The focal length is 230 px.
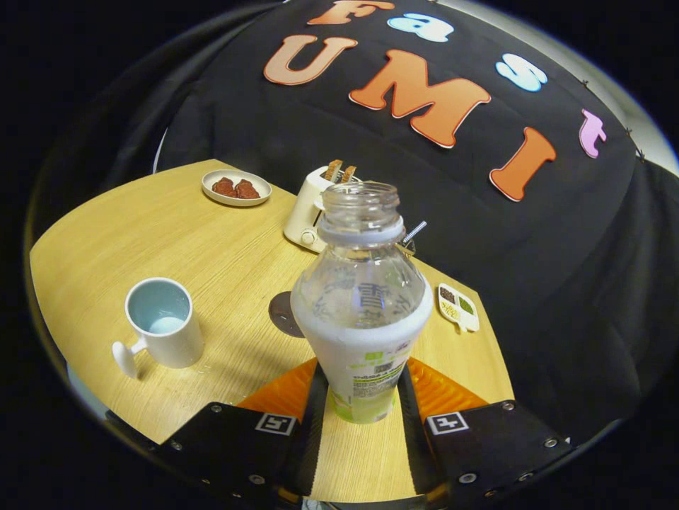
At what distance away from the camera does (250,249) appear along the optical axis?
1.474ft

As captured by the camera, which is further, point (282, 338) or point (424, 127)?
point (424, 127)

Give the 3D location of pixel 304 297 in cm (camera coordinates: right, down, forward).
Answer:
(-1.3, 1.8, 8.6)

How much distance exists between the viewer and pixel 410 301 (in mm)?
80

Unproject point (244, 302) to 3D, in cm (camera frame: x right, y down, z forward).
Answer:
(-15.2, 8.4, 33.9)

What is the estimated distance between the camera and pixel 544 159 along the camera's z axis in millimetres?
449

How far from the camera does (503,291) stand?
723 millimetres

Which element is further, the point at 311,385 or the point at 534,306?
the point at 534,306

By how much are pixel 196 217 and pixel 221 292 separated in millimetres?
239

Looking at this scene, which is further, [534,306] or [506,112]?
[534,306]

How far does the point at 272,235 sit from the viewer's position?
521 mm

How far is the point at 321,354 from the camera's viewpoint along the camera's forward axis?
0.090 meters

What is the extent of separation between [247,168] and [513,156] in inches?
35.27

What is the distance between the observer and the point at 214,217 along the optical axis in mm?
477

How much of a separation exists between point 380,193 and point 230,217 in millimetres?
517

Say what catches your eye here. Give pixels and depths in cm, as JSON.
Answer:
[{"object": "wooden table", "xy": [222, 255], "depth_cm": 39.9}, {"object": "bottle", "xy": [362, 304], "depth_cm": 7.7}]

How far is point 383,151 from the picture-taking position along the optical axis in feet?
1.982

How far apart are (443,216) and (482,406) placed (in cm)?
68.5
